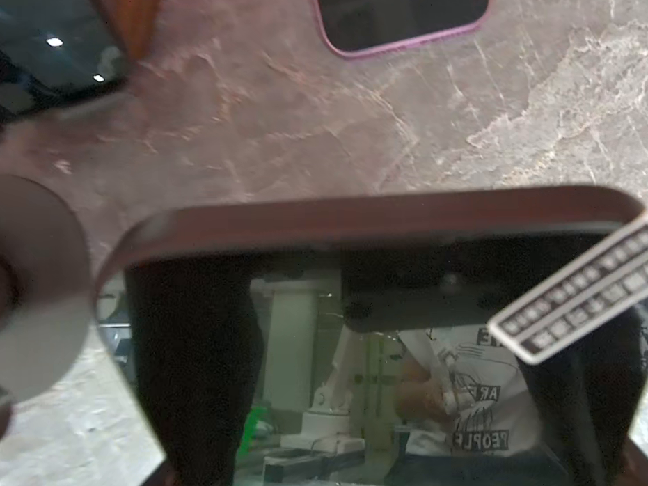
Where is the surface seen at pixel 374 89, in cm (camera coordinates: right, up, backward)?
(2.2, 6.0, -18.9)

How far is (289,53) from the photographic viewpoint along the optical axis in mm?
190

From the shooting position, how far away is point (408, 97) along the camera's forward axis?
0.616ft

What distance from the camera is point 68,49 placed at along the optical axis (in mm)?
156

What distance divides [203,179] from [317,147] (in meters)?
0.05

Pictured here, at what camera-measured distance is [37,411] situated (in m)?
0.21

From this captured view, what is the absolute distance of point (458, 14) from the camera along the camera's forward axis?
175 mm

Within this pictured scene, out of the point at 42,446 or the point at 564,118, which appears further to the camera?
the point at 42,446

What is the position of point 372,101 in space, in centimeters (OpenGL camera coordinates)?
(2.0, 5.5, -18.9)

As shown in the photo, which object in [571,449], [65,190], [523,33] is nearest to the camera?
[571,449]

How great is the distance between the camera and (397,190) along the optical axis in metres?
0.19

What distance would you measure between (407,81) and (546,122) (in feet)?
0.20

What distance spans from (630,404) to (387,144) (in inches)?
5.52

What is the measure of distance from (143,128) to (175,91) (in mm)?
18

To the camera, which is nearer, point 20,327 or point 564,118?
point 564,118

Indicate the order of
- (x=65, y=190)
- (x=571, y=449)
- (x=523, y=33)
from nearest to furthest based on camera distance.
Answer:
(x=571, y=449) → (x=523, y=33) → (x=65, y=190)

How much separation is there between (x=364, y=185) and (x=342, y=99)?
0.113ft

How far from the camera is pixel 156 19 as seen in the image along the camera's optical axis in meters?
0.19

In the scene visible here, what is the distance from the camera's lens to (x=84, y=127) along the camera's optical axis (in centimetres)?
19.9

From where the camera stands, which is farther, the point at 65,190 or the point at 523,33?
the point at 65,190

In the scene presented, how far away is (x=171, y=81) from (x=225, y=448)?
6.06 inches

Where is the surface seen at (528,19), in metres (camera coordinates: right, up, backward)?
(0.087, 0.089, -0.180)

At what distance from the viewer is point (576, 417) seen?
68 mm
